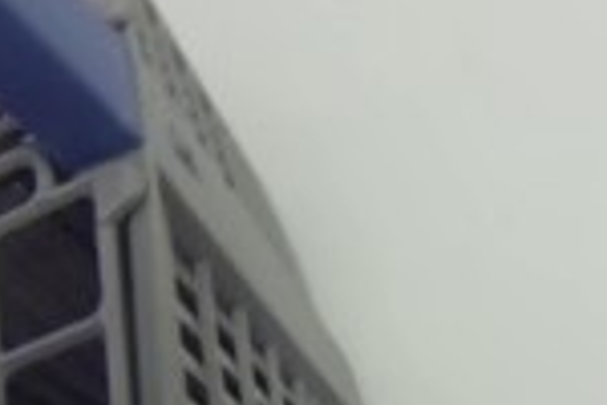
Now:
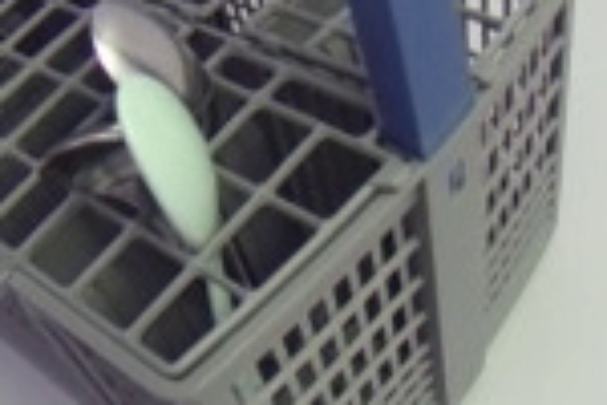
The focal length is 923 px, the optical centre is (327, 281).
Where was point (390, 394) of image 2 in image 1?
out of view
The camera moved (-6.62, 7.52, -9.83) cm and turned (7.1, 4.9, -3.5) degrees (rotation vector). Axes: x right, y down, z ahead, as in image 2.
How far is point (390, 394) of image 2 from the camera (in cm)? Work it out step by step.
In image 1: out of view, so can't triangulate
Depth by eye ≈ 23.2 cm
